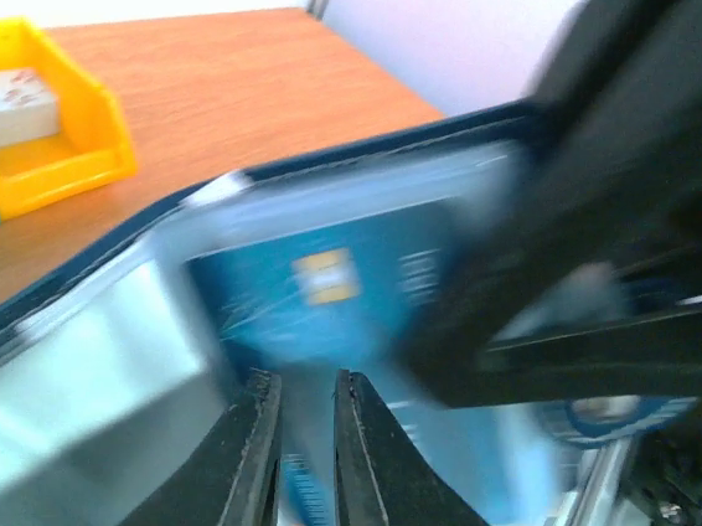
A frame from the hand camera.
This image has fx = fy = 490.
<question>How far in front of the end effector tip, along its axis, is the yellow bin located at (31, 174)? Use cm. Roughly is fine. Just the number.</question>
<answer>27</answer>
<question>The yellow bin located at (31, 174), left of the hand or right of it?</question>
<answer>left</answer>
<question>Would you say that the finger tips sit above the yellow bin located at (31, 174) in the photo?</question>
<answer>no</answer>
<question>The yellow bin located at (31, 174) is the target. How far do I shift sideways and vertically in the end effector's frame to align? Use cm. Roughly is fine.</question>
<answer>left: 21 / down: 5</answer>
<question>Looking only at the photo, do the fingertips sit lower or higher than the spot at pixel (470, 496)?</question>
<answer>higher</answer>
